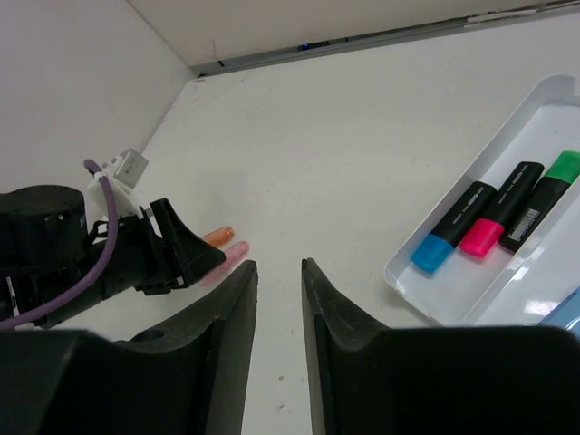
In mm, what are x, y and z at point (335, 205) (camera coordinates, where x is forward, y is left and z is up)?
(441, -54, 18)

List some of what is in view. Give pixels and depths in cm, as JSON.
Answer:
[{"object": "pink highlighter", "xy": [504, 217], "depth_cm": 31.6}, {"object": "blue highlighter", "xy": [450, 237], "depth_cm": 33.3}, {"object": "white compartment tray", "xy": [398, 272], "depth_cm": 34.9}]

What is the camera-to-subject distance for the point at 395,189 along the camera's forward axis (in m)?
0.408

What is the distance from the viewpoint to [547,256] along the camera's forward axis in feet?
0.977

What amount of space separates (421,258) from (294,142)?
276 millimetres

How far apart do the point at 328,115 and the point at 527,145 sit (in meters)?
0.265

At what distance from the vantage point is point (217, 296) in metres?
0.101

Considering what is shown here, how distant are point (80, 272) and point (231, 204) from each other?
26.0 centimetres

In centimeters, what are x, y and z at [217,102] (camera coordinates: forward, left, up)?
(71.5, 14.8, 23.5)

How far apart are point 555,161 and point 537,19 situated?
0.751 ft

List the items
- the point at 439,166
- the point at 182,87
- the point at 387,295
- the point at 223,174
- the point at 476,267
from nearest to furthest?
the point at 476,267 → the point at 387,295 → the point at 439,166 → the point at 223,174 → the point at 182,87

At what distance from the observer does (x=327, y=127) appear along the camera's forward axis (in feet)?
1.698

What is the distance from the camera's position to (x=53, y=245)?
277 millimetres

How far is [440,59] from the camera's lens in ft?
1.556

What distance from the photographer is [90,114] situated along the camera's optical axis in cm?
69.0

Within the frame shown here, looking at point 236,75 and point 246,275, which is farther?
point 236,75

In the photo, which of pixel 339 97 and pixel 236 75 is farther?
pixel 236 75

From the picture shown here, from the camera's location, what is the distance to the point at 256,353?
0.395 m
